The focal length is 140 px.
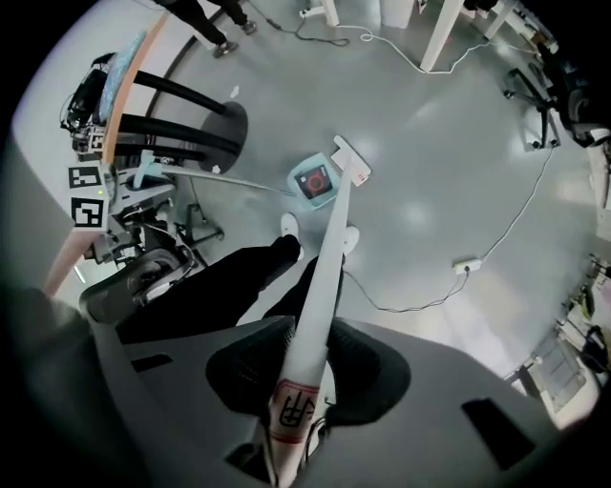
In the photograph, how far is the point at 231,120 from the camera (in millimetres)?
742

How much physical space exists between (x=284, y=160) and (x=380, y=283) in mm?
902

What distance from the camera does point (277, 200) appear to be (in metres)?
0.826

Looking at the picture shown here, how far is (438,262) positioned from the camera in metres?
0.642

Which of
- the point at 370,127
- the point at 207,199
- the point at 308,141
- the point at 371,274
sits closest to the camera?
the point at 370,127

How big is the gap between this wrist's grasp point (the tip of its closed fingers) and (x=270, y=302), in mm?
1118

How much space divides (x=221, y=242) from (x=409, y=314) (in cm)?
148.1

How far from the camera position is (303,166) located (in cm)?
72.4

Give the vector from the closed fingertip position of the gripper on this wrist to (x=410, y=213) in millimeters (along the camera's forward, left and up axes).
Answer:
(526, -525, 216)

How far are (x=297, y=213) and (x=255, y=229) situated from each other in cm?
32.4

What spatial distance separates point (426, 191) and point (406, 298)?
0.628m

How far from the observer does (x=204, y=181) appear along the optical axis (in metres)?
0.960

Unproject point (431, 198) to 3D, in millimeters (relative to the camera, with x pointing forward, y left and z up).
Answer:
(575, -626, 235)

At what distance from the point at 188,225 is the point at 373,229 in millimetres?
1371

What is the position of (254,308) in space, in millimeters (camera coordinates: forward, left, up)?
(1190, 480, -570)

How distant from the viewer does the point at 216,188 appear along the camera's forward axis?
3.083 ft

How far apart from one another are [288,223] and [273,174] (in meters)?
0.305

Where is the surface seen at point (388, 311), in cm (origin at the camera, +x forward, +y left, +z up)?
(81.5, -51.9, -42.9)

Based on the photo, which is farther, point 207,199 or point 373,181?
point 207,199

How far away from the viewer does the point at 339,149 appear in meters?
0.637

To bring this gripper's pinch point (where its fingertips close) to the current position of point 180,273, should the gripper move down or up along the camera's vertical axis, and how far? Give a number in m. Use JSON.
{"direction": "down", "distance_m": 0.124}

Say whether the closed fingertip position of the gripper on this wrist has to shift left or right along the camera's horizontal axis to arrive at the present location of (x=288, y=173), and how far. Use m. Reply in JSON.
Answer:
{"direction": "left", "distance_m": 0.100}

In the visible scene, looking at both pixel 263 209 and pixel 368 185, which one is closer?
pixel 368 185

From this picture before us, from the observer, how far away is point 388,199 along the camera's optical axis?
650 millimetres

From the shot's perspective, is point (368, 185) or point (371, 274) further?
point (371, 274)

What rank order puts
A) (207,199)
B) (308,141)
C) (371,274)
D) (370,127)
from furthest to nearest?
(207,199) → (371,274) → (308,141) → (370,127)

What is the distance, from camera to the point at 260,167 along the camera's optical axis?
0.796 m
